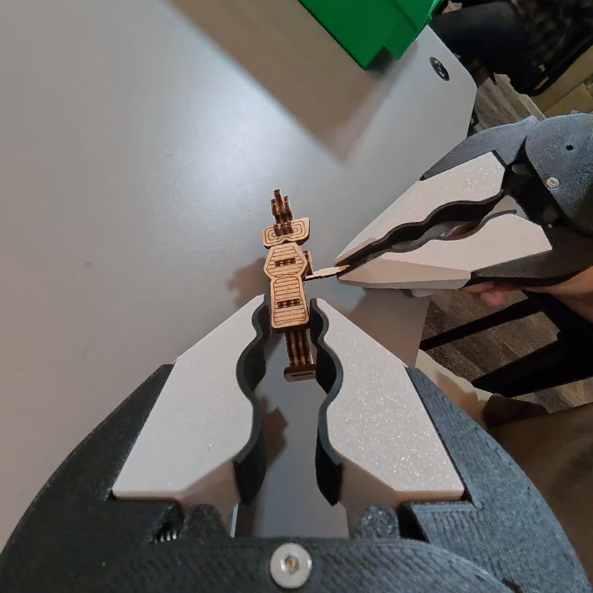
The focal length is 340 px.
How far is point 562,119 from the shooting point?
19.1 centimetres

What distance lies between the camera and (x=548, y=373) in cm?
36.6

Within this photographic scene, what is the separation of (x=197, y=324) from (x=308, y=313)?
53 millimetres

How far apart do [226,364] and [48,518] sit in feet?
0.16

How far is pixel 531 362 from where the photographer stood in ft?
1.27

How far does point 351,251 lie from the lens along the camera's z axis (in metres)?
0.18

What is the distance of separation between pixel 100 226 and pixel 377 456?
147mm

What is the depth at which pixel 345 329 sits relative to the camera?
11.0cm

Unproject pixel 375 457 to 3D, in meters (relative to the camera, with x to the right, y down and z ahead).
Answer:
(0.016, 0.033, 0.067)

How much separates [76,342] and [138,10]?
205 mm

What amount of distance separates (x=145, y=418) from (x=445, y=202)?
0.17 m

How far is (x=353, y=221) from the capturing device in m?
0.25

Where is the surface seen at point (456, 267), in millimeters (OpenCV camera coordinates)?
(79, -12, 171)

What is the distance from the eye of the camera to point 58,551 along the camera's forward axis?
0.05m

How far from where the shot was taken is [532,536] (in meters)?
0.05

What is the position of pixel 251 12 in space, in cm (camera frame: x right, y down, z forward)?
(-3.3, -20.8, 28.2)

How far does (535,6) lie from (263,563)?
209.7 centimetres

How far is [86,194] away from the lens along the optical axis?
157 mm
